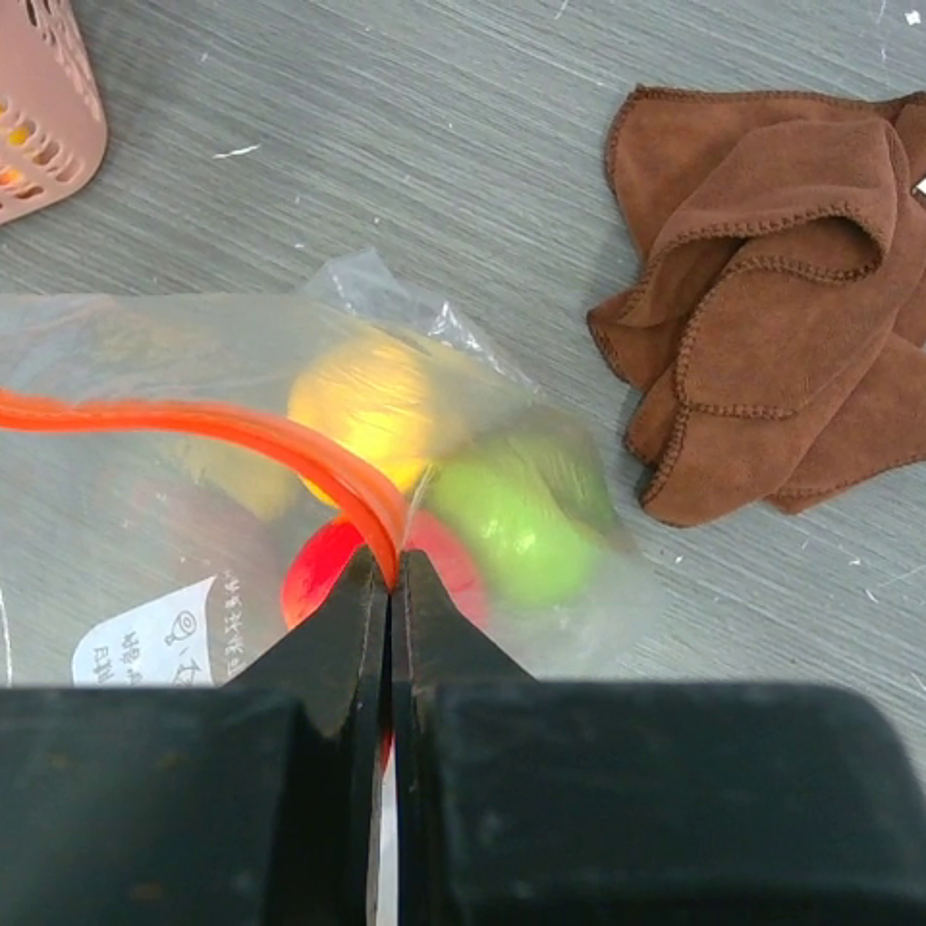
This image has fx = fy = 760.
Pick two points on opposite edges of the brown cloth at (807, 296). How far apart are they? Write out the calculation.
Physical size: about 20.8 cm
Opposite edges: (804, 508), (810, 95)
Apparent size = sqrt((810 - 804)^2 + (508 - 95)^2) = 413 px
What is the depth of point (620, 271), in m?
0.39
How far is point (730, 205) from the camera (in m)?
0.33
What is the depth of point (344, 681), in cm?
8.3
